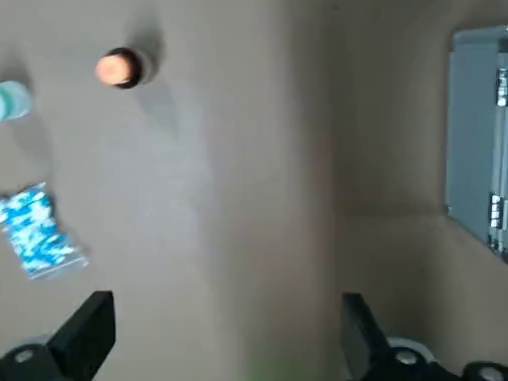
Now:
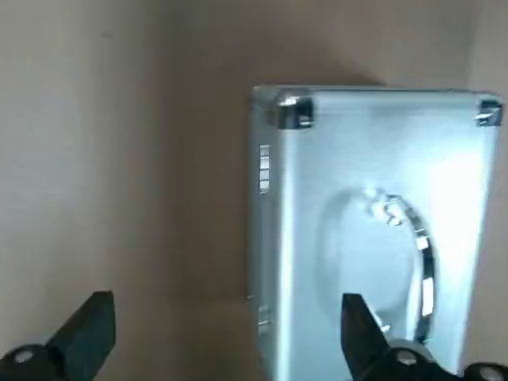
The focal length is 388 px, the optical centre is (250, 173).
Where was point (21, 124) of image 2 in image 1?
[260, 85]
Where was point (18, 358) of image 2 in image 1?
on the gripper
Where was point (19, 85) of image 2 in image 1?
[259, 53]
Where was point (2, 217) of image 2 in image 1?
[244, 160]
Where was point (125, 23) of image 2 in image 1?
out of view
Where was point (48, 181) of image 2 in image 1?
[278, 128]
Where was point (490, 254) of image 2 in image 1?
out of view
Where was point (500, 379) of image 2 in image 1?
on the gripper
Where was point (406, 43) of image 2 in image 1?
out of view
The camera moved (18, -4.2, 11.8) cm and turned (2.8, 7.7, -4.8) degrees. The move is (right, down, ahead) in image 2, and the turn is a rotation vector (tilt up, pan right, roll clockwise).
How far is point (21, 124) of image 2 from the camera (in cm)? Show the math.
Same point in image 1: (260, 85)
Lens distortion: small
With the camera's turn undone = (260, 85) rotated by (-2.8, -7.7, 4.8) degrees = (214, 103)
Disparity in x = 214 - 21 = 193 px
Pixels from centre = 214 - 250 = -36 px
Depth = (focal length · move right - pixels from centre · move ahead) / disparity = (388 · 18 - (-36) · 11.8) / 193 = (6984 - (-424.8)) / 193 = 7408.8 / 193 = 38.4 cm
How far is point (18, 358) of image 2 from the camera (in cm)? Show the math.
Same point in image 1: it moves with the camera, so can't triangulate
Estimated depth ≈ 9.5 cm
